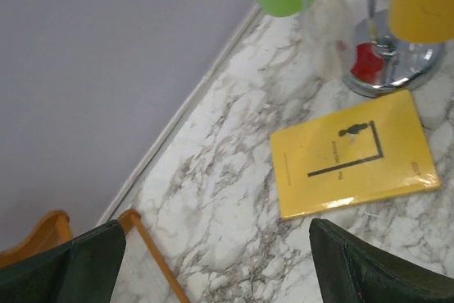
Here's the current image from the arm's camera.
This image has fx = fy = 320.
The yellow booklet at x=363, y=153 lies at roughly 46 centimeters from the camera.
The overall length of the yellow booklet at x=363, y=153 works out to 21 centimeters.
